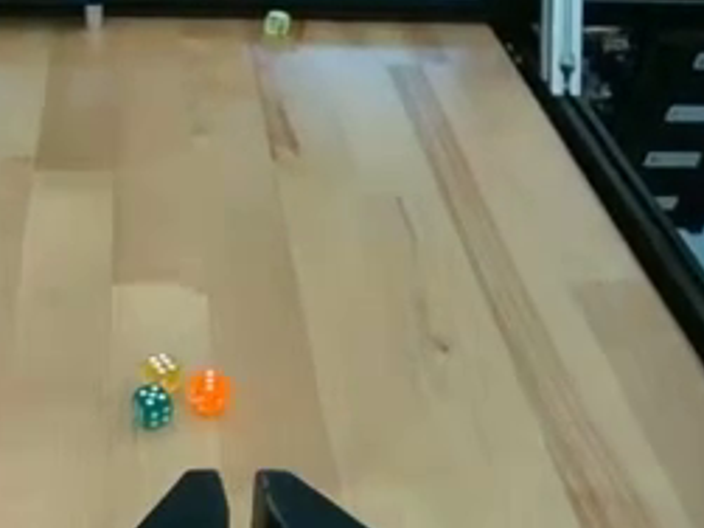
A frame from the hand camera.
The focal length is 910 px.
### how far away is the surface at (x=503, y=431) from the camera in this shot
around 41.0 cm

### Guess how far the surface at (x=368, y=54) is from the lens.
around 67.1 cm

### Check if the surface at (x=164, y=66) is closer to camera than the surface at (x=166, y=481).
no

### The surface at (x=79, y=12) vs the surface at (x=635, y=397), which is nearer the lens?
the surface at (x=635, y=397)

